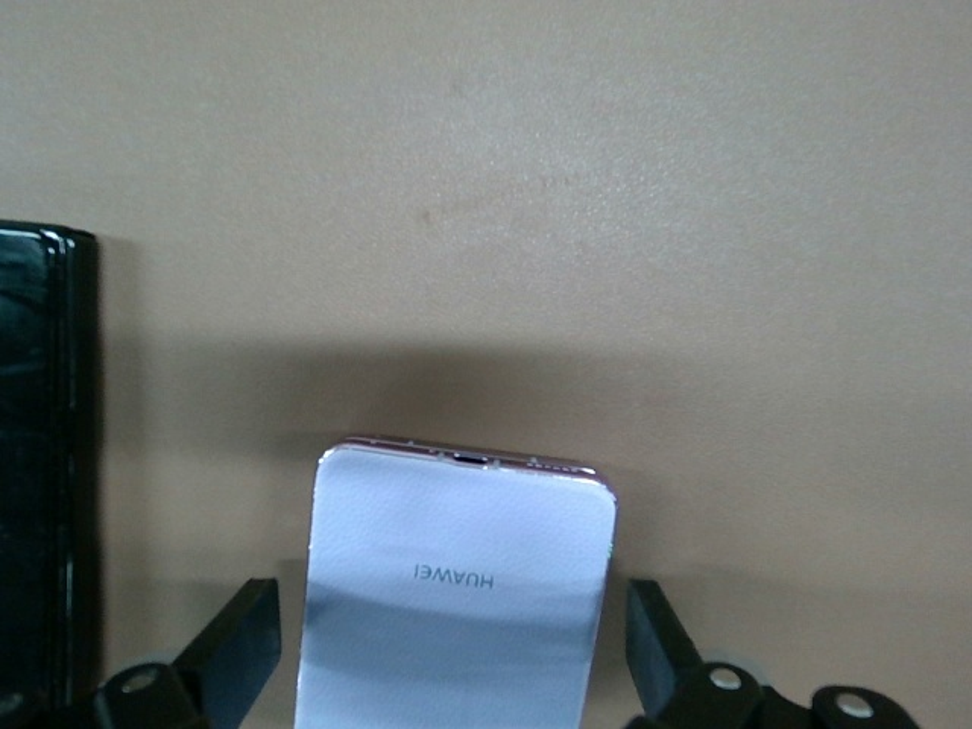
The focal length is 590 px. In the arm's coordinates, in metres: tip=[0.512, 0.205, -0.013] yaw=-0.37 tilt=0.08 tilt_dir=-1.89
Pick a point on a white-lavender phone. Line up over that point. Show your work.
White-lavender phone: at (456, 600)
Going straight down, the gripper lands at: (453, 593)
Gap right in the image ≈ 0.002 m
Gap up in the image ≈ 0.007 m
Image right, in the arm's axes = (cos(yaw), sin(yaw)) = (cos(-0.37), sin(-0.37)) = (0.932, -0.362)
Image up, in the arm's axes = (-sin(yaw), cos(yaw)) = (0.362, 0.932)
Move = gap right × image right + gap up × image up = 0.002 × (0.932, -0.362) + 0.007 × (0.362, 0.932) = (0.004, 0.006) m
Target = tip + move = (0.512, 0.205) + (0.004, 0.006) = (0.516, 0.211) m
Length of the move = √(0.004² + 0.006²) = 0.007 m
Lined up before the move (within 0.02 m)? 0.007 < 0.02, so yes
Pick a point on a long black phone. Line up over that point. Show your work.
Long black phone: at (40, 456)
Going straight down, the gripper lands at: (453, 593)
Gap right in the image ≈ -0.100 m
Gap up in the image ≈ 0.046 m
Image right, in the arm's axes = (cos(yaw), sin(yaw)) = (cos(-0.37), sin(-0.37)) = (0.932, -0.362)
Image up, in the arm's axes = (-sin(yaw), cos(yaw)) = (0.362, 0.932)
Move = gap right × image right + gap up × image up = -0.100 × (0.932, -0.362) + 0.046 × (0.362, 0.932) = (-0.077, 0.079) m
Target = tip + move = (0.512, 0.205) + (-0.077, 0.079) = (0.435, 0.284) m
Length of the move = √((-0.077)² + 0.079²) = 0.110 m
Lined up before the move (within 0.02 m)? 0.110 ≥ 0.02, so no
